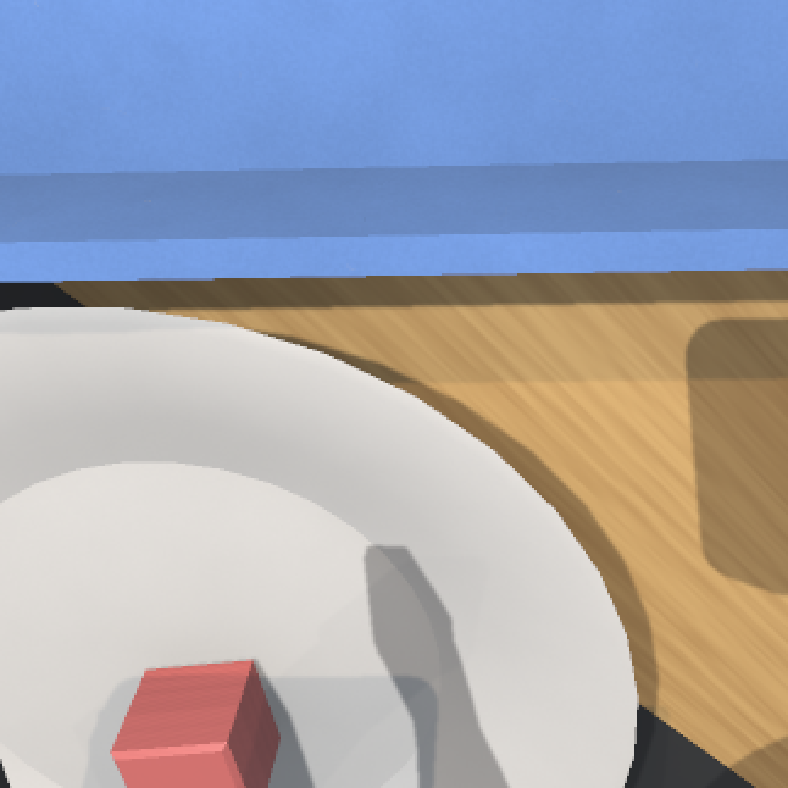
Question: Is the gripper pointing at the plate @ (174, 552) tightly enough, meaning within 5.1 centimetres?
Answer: No

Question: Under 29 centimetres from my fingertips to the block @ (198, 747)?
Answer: Yes

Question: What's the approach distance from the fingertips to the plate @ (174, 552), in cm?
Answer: 9.9

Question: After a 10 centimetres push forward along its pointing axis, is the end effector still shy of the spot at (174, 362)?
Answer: No

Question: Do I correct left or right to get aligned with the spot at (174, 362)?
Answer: left

